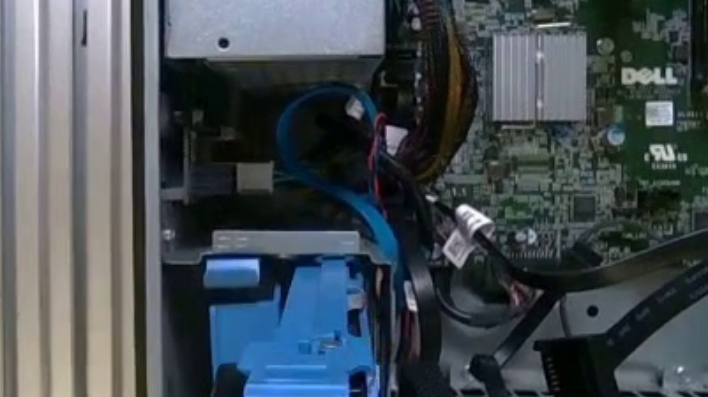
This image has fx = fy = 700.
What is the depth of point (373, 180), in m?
0.26
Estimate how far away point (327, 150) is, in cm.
27.6
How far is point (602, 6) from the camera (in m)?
0.33
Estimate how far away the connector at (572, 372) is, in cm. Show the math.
Real span ≈ 1.5 cm
Opposite edges: (545, 375), (612, 368)
Span in the image = √((612 - 545)² + (375 - 368)²) = 67 px
Depth = focal length · real span / span in the image = 700 · 1.5 / 67 = 15.7 cm
